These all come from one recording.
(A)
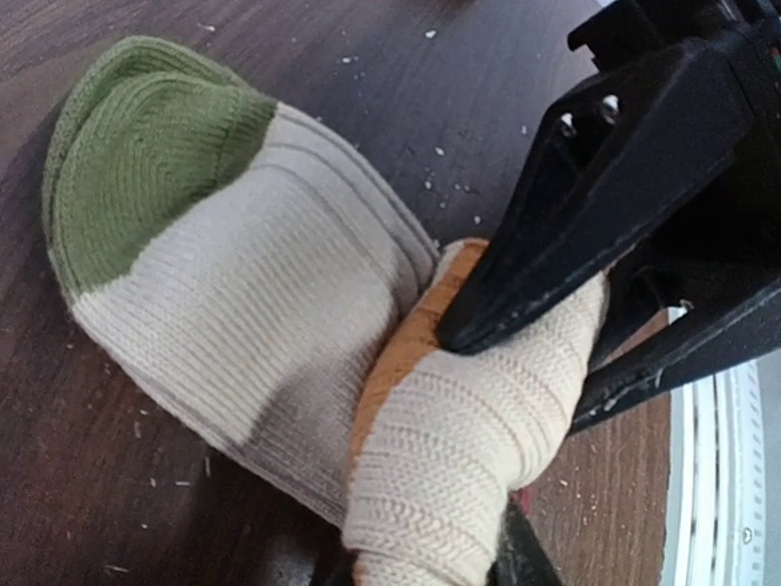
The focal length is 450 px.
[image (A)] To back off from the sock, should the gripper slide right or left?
Right.
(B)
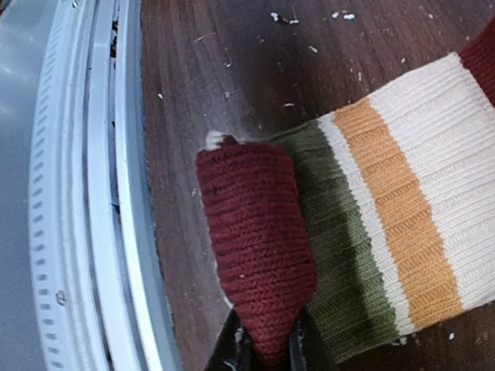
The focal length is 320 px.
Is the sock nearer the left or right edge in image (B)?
Right.
